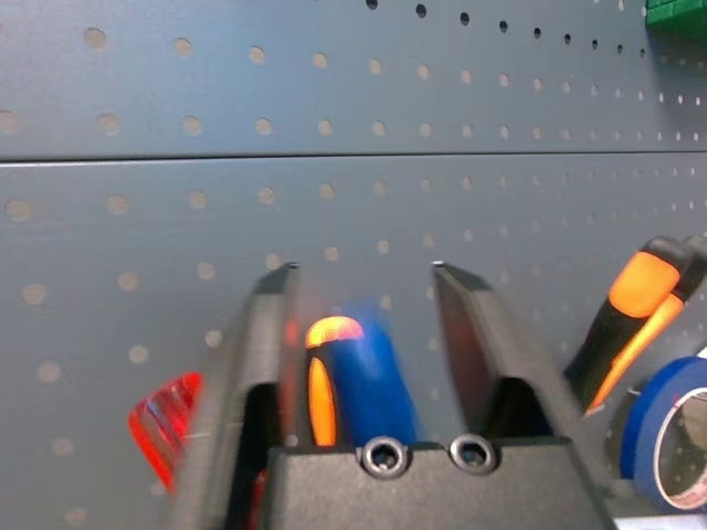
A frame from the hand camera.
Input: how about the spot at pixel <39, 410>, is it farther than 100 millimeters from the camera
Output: yes
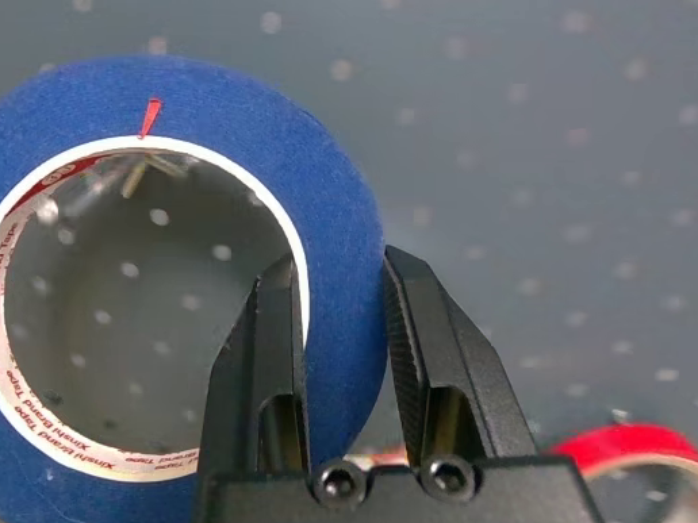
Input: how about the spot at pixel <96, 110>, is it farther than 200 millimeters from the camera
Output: no
